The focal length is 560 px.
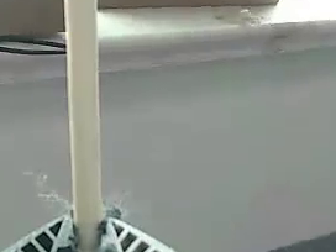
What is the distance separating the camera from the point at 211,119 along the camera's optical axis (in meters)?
0.488

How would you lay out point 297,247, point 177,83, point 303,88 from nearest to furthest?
point 177,83, point 303,88, point 297,247

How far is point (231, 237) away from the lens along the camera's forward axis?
0.563 m

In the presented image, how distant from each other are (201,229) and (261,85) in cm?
14.7

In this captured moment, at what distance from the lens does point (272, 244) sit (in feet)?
1.963

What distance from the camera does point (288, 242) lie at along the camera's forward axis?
0.613 metres

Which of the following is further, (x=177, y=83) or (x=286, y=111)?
(x=286, y=111)

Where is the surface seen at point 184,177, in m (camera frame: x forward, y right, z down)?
(0.501, 0.015, 0.046)

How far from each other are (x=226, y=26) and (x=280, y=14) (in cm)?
6.9

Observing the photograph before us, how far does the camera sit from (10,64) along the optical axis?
357 mm

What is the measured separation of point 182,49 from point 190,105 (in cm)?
7.2

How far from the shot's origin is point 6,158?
411mm

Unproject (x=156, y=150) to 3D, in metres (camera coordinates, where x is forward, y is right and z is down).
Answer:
(0.473, -0.010, 0.020)

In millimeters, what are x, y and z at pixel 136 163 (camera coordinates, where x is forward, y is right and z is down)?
(469, -27, 32)

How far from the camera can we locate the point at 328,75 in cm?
53.6

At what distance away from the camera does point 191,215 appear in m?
0.524

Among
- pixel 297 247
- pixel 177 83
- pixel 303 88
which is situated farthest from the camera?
pixel 297 247

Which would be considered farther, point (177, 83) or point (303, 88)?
point (303, 88)

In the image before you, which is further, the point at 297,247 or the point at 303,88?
the point at 297,247

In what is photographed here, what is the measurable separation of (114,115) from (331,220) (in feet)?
1.025

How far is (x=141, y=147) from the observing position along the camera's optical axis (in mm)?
464

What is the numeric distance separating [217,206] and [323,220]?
149mm

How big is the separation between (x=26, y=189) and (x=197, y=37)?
0.576ft
